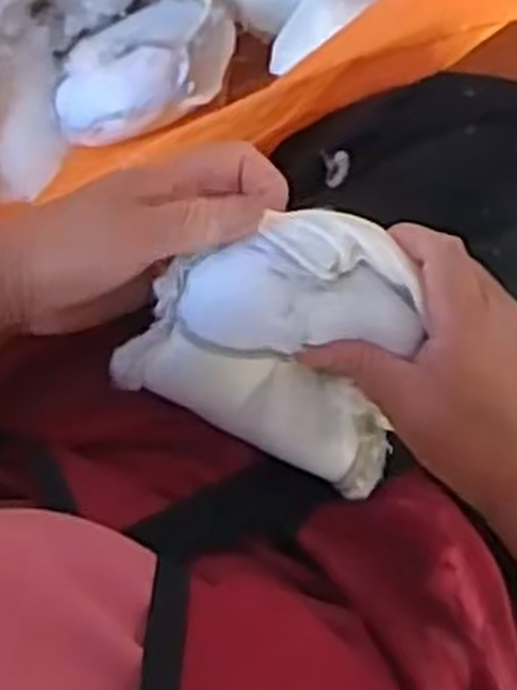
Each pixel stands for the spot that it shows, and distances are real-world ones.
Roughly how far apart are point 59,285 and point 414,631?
0.225 m

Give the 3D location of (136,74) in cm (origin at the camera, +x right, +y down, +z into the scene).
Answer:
(-9.7, -21.6, 78.1)

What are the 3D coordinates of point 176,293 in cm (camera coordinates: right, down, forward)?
(-3.5, -2.2, 42.0)

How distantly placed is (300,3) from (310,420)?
50.0 centimetres

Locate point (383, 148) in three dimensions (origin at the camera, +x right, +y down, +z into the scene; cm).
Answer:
(7.0, -11.0, 54.5)

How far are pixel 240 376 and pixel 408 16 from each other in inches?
12.27

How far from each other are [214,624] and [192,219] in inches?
6.69

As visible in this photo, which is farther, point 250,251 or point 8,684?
point 250,251

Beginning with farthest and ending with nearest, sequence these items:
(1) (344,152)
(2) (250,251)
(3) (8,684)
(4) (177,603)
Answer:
(1) (344,152), (2) (250,251), (4) (177,603), (3) (8,684)

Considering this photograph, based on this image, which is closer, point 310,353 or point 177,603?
point 177,603

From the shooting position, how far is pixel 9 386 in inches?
19.66

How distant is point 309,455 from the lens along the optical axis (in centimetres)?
45.4

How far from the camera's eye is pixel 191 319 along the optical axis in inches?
16.62

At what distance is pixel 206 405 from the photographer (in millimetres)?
442

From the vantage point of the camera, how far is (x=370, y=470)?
18.41 inches

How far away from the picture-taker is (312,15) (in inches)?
32.25

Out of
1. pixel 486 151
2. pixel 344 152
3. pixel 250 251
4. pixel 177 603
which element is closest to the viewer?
pixel 177 603

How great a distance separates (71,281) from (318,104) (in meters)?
0.254

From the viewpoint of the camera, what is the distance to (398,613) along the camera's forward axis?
443mm

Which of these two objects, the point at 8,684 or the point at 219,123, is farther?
the point at 219,123

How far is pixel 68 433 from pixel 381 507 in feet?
0.534

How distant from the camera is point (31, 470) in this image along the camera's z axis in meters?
0.435

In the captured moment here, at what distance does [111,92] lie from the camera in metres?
0.781
